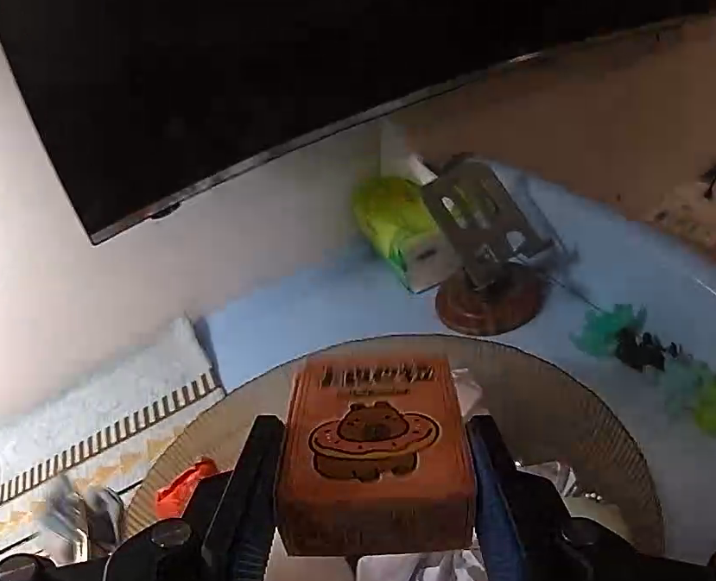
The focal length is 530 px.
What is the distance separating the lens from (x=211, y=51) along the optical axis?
0.332 metres

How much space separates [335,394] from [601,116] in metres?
0.636

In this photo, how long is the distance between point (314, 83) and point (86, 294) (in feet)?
0.971

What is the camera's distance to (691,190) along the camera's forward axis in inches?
29.08

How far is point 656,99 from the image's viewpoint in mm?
641

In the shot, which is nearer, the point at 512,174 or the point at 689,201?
the point at 512,174

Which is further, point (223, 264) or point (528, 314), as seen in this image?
point (223, 264)

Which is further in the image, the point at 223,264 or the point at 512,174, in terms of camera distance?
the point at 223,264

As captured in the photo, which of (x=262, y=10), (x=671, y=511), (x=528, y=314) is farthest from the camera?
(x=528, y=314)

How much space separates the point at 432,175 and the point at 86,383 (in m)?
0.394

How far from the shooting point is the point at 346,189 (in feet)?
1.760

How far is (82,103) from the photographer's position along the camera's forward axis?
0.312 metres

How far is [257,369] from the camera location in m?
0.440

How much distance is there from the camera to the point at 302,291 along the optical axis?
20.33 inches

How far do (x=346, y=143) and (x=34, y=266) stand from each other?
328mm

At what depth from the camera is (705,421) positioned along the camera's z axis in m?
0.267

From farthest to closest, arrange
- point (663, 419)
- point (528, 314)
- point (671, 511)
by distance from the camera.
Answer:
point (528, 314) > point (663, 419) > point (671, 511)

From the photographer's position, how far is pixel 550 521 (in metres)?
0.076

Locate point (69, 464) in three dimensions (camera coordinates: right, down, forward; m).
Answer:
(-0.255, 0.152, 0.404)

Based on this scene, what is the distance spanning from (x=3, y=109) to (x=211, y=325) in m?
0.290

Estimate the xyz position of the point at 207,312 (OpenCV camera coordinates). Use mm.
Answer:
(-154, 22, 530)

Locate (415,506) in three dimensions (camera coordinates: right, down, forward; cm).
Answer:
(1.1, 4.0, 9.3)

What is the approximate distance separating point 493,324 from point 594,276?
87mm
